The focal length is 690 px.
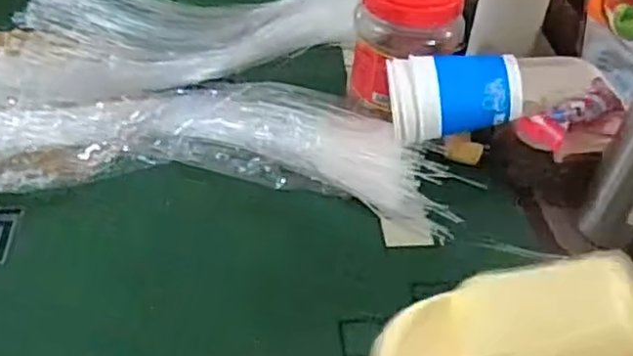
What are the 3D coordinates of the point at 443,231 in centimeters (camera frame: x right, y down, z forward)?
(10.1, 4.2, 55.3)

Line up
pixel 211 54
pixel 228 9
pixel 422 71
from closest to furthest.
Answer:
pixel 422 71, pixel 211 54, pixel 228 9

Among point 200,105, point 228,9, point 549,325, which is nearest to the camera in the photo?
point 549,325

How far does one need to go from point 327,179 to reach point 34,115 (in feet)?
0.809

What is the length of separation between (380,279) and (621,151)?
210mm

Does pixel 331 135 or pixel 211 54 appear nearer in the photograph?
pixel 331 135

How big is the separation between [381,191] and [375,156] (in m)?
0.029

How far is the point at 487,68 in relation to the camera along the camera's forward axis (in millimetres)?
536

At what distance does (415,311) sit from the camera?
15.55 inches

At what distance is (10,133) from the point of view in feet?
1.804

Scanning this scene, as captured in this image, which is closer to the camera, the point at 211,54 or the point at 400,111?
the point at 400,111

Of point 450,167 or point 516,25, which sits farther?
point 516,25

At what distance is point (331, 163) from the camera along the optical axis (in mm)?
571

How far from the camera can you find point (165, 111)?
1.954ft

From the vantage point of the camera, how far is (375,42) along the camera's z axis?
600 millimetres

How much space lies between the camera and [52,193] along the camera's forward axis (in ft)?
1.814

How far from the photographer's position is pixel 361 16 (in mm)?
601

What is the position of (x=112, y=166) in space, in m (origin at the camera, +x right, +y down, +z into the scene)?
(-0.166, -0.010, 0.568)

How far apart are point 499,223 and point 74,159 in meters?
0.349

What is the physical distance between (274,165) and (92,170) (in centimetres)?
14.7

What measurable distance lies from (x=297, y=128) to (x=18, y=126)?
223 millimetres

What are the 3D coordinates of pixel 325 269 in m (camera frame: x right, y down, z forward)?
(0.008, 0.072, 0.552)

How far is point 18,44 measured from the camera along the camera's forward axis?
2.249 ft
